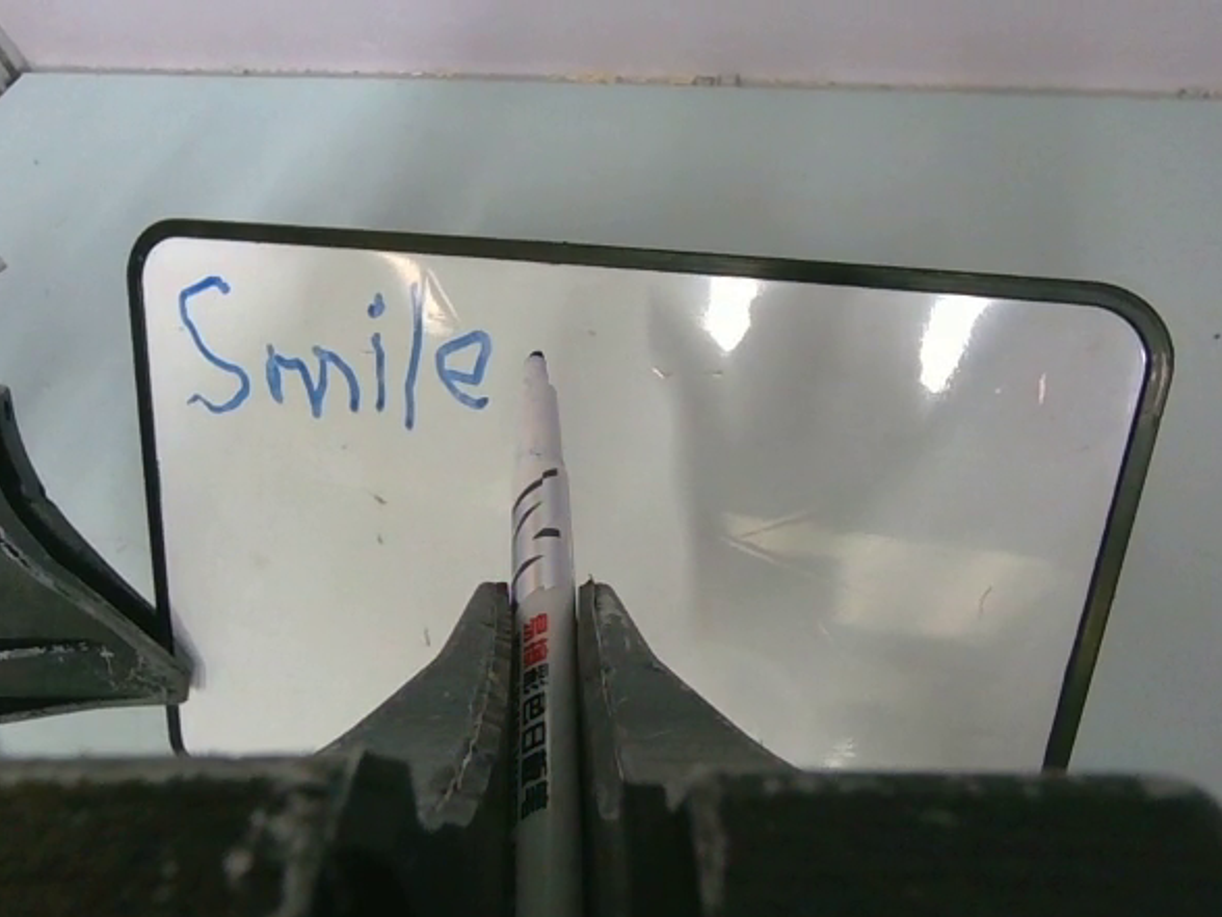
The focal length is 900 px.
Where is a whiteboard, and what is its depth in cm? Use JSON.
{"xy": [861, 431], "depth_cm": 23.6}
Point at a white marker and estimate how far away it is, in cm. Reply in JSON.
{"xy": [537, 604], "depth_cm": 12.4}
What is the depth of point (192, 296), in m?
0.28
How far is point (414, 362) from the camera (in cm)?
26.6
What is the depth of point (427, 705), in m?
0.09
